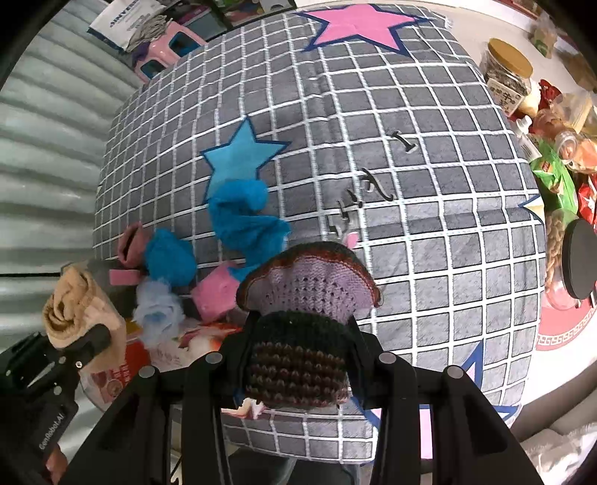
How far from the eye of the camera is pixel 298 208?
9.04 inches

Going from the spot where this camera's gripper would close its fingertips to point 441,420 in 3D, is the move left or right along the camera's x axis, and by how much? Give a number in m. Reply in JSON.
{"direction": "right", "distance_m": 0.042}

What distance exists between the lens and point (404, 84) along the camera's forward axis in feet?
0.646

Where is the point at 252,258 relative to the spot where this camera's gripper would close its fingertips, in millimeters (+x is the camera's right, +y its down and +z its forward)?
(-48, -32, 96)

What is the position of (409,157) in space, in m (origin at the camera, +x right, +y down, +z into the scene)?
(0.108, -0.096, 0.196)

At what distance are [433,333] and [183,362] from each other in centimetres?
24.2

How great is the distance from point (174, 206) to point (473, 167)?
37.5cm

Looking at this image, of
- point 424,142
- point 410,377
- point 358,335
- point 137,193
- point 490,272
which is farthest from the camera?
point 137,193

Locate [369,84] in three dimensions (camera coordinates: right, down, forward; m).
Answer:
(0.082, -0.204, 0.211)

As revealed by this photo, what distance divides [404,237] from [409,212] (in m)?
0.024

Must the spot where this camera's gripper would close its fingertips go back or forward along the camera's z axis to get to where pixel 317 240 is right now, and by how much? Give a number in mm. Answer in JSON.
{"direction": "forward", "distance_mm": 92}

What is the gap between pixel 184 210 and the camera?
11.08 inches

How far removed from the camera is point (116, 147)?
0.382 metres

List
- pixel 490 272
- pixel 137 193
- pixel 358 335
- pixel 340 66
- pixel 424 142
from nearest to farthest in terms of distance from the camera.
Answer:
pixel 358 335 < pixel 490 272 < pixel 424 142 < pixel 340 66 < pixel 137 193

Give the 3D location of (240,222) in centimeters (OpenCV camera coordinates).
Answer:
(-6.0, -3.2, 22.5)

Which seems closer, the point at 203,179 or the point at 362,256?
the point at 362,256

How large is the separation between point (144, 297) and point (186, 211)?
0.126 meters

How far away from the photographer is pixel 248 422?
0.732 ft

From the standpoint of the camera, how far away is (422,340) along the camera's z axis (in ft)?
0.604

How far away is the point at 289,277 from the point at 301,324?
0.021m

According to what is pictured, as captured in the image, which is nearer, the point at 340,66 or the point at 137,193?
the point at 340,66

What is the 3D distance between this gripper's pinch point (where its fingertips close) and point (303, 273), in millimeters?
46

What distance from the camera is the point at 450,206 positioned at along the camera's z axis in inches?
7.14

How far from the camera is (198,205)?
0.274m

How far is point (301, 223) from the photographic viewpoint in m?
0.228

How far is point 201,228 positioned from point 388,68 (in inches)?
12.42

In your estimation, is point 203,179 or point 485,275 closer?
point 485,275
